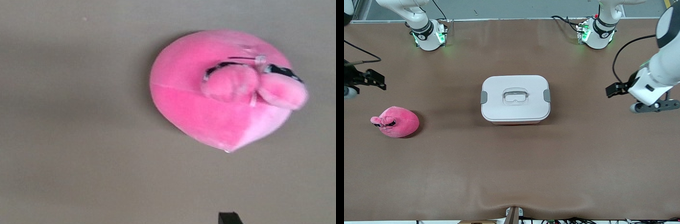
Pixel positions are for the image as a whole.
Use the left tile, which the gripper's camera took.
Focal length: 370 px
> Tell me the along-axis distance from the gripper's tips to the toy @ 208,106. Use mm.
265 millimetres.
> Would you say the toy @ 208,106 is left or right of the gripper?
Right.
